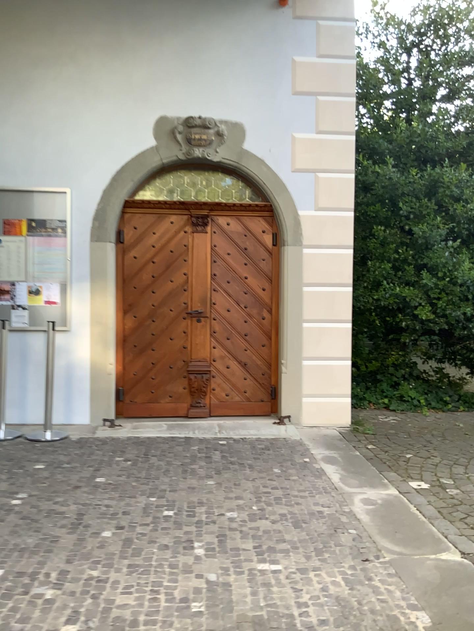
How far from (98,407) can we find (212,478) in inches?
67.5

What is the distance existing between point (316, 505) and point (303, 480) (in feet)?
1.35

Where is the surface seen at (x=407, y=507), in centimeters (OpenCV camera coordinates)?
(105, 123, 323)

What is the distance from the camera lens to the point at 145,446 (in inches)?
169

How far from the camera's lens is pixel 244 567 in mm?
2451

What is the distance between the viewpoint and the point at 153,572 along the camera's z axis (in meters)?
2.38

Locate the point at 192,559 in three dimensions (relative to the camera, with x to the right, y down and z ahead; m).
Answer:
(-0.21, 1.20, 2.50)

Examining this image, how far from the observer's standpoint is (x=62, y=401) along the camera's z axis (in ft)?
15.4

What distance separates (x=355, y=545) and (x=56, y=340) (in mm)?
3084

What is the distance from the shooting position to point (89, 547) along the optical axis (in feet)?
8.49

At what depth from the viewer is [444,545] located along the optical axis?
2.77m

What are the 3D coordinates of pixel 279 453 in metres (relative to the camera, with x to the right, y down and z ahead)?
(0.35, 1.17, 4.22)

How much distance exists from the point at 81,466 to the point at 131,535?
46.0 inches

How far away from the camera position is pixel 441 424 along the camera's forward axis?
15.8ft

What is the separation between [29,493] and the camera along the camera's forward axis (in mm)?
3238

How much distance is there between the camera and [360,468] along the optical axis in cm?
392
